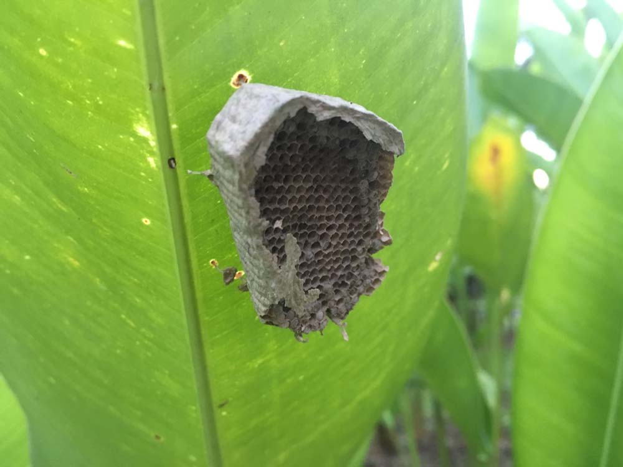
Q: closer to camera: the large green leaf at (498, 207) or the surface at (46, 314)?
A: the surface at (46, 314)
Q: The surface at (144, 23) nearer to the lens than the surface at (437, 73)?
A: yes
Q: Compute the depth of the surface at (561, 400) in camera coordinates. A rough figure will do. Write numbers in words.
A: eighty-two centimetres
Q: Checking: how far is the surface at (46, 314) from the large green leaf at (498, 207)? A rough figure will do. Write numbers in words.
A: sixty-two centimetres
